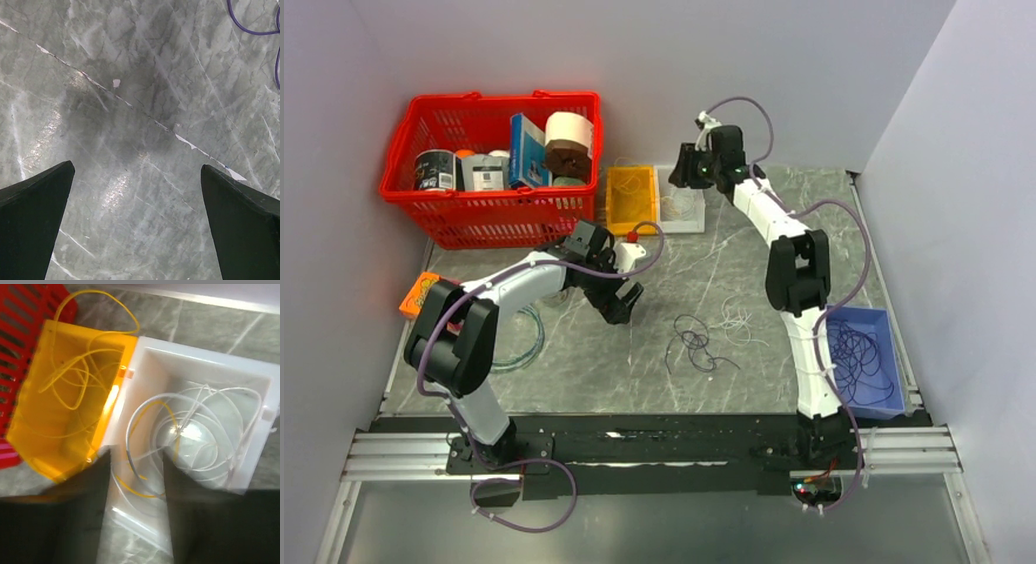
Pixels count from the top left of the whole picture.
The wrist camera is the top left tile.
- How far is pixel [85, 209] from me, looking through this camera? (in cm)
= 20.4
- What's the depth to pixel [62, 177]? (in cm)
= 13.3
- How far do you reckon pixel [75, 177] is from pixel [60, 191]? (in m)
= 0.065
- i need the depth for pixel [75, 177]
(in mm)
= 194
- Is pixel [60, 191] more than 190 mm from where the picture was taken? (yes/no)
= no
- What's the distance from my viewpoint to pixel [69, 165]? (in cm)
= 14.6
